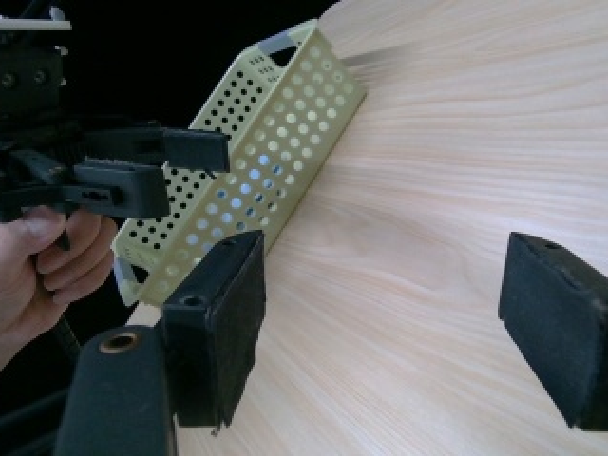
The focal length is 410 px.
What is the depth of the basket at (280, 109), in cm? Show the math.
Physical size: about 27.4 cm
Edge pixels: (151, 303), (327, 42)
Size in pixels = sqrt((327 - 151)^2 + (303 - 42)^2) = 315 px
Distance from the camera = focal length * physical size / size in pixels = 410 * 27.4 / 315 = 35.7 cm
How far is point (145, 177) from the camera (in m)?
0.18
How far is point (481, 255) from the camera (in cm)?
22.3
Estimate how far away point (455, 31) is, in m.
0.35
